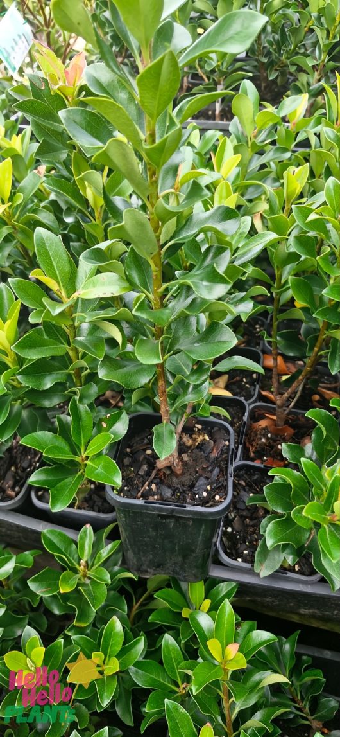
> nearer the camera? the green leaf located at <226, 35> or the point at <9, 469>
The green leaf located at <226, 35>
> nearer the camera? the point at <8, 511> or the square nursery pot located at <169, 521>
The square nursery pot located at <169, 521>
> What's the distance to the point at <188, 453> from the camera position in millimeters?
Around 799 mm
